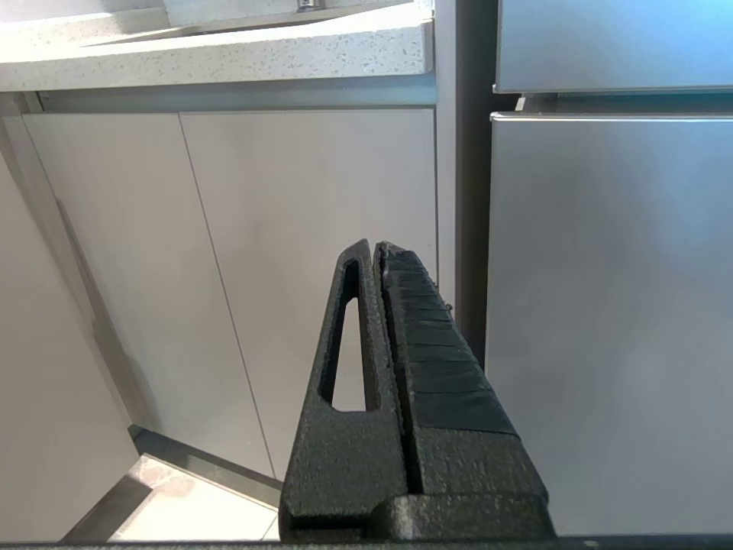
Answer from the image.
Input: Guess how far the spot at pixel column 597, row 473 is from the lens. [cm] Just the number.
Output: 47.4
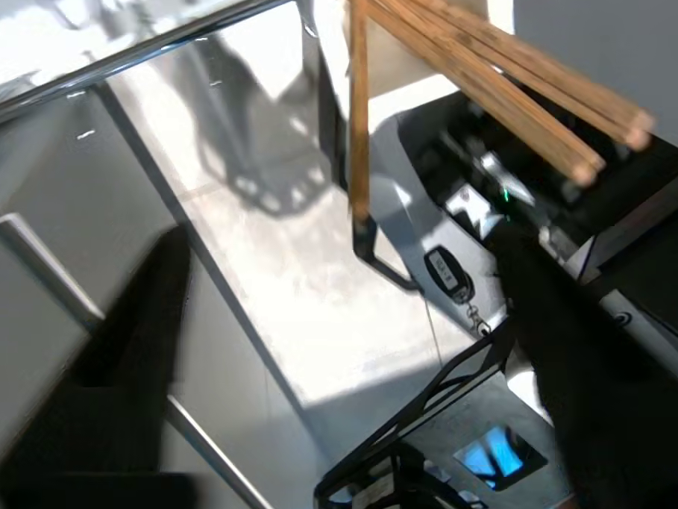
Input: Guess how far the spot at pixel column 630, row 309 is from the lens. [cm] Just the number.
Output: 33.8
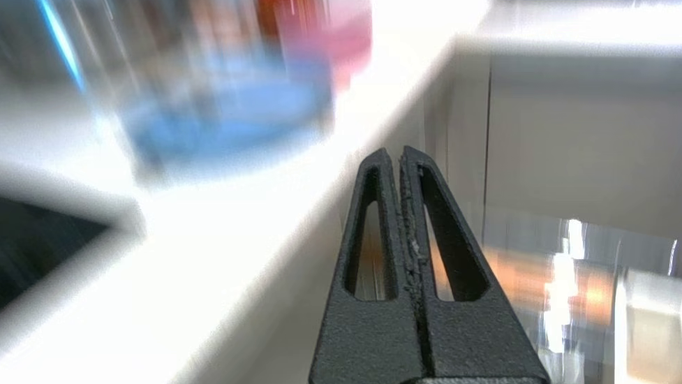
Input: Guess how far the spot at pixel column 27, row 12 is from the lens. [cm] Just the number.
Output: 53.2
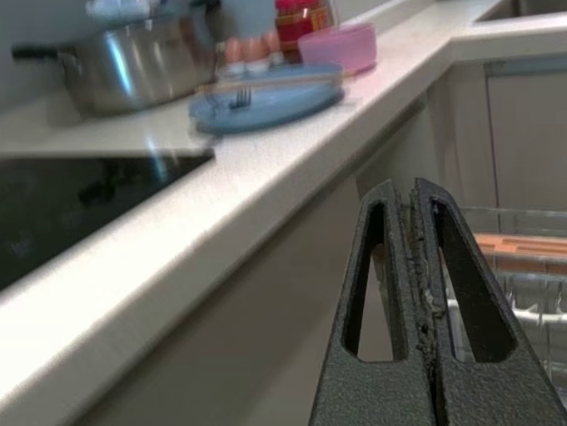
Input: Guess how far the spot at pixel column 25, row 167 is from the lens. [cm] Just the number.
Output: 72.6
